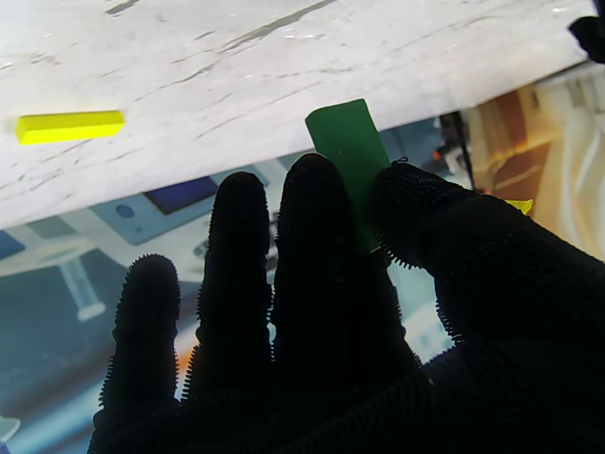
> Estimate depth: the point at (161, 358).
11.4 centimeters
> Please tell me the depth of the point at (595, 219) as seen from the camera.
157.7 centimeters
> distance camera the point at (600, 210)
160.4 centimeters
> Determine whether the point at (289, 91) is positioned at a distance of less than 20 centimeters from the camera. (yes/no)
no
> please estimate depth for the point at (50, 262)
54.3 centimeters
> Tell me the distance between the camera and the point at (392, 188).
8.3 centimeters
